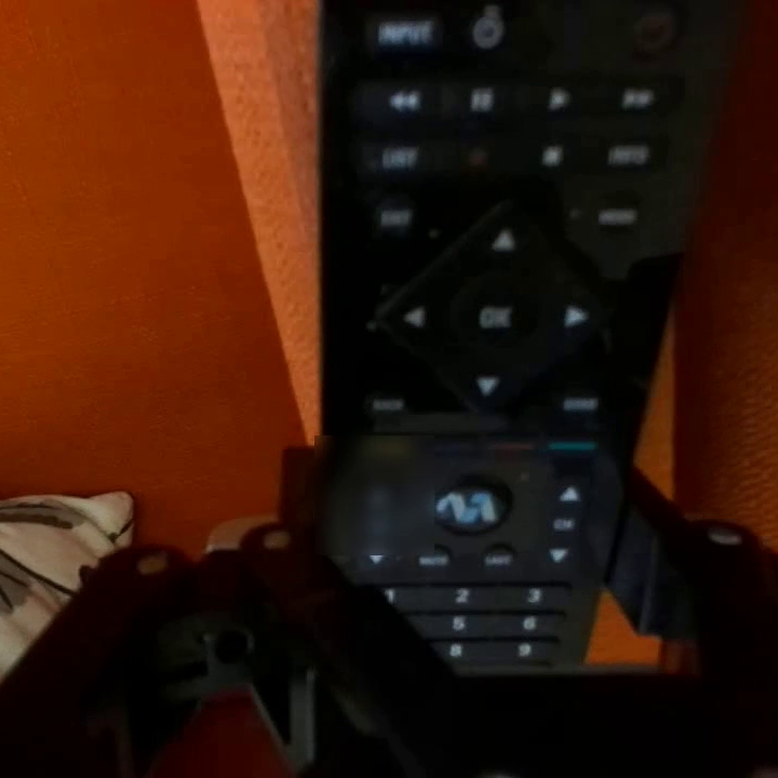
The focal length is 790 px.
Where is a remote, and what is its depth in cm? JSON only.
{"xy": [518, 111], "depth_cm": 11.3}
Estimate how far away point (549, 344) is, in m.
0.131
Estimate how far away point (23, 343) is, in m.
0.376
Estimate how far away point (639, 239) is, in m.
0.123
